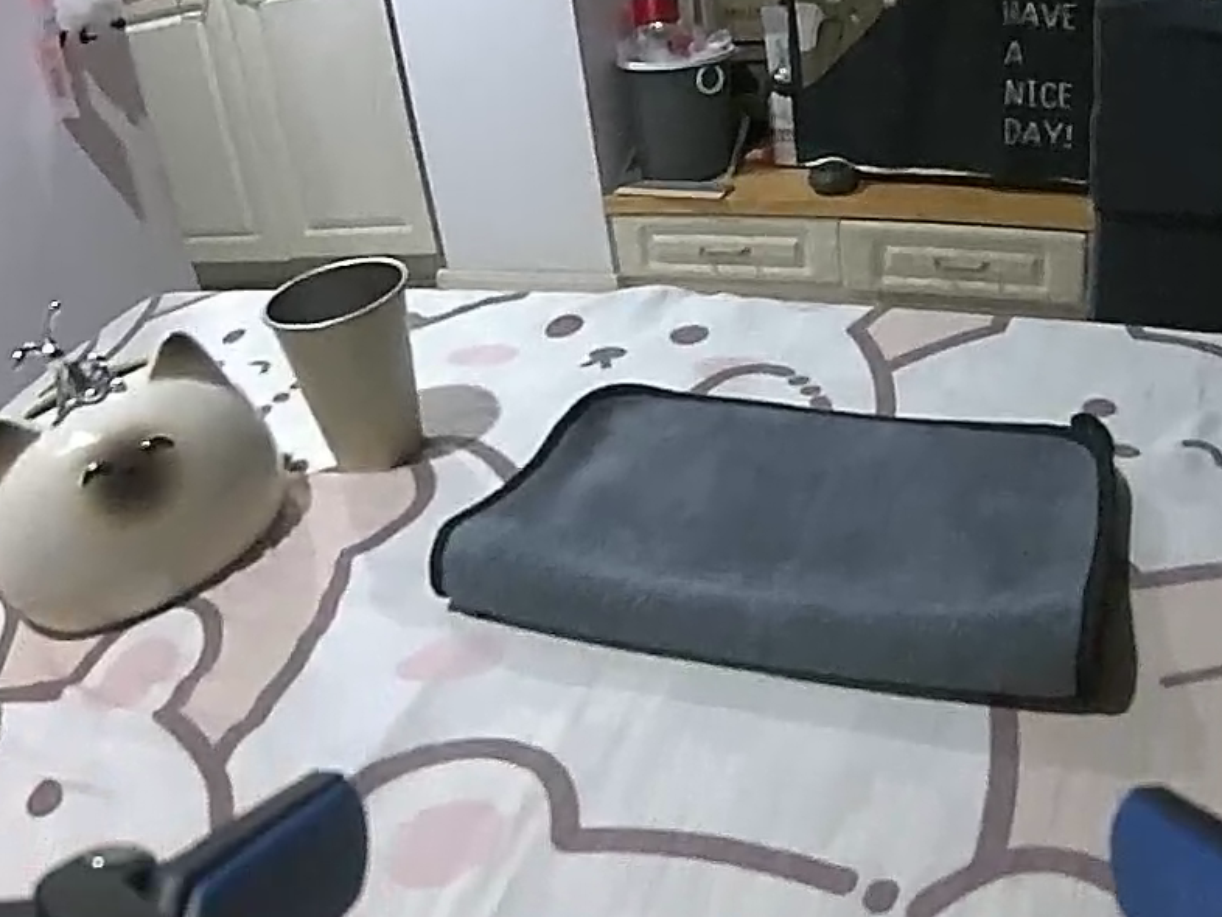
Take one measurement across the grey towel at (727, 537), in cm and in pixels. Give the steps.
Physical span: about 30.6 cm
Endpoints: (455, 519), (1124, 564)
Apparent span = sqrt((1124 - 455)^2 + (564 - 519)^2) = 671 px
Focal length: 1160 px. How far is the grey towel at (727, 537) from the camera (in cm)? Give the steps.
Depth = focal length * physical span / apparent span = 1160 * 30.6 / 671 = 52.9 cm
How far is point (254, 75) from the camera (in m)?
2.422
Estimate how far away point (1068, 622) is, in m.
0.437
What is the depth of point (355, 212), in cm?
260.1
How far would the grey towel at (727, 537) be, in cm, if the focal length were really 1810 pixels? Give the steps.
Depth = focal length * physical span / apparent span = 1810 * 30.6 / 671 = 82.5 cm
